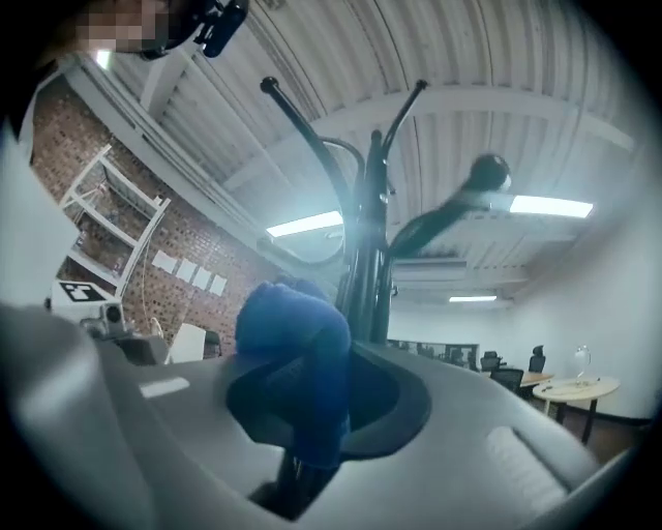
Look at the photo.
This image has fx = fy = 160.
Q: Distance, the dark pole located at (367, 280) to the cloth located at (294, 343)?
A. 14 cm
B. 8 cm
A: B
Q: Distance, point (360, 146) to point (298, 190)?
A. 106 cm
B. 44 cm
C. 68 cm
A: A
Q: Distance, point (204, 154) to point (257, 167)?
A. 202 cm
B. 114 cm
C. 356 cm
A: B
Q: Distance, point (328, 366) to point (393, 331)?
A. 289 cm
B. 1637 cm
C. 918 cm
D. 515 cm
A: D
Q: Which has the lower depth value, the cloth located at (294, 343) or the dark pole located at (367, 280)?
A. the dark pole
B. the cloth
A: B
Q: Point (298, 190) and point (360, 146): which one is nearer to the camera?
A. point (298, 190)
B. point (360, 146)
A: B
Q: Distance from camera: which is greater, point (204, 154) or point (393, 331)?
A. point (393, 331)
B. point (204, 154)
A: A
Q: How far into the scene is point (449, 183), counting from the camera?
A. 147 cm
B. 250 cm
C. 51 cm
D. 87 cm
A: A
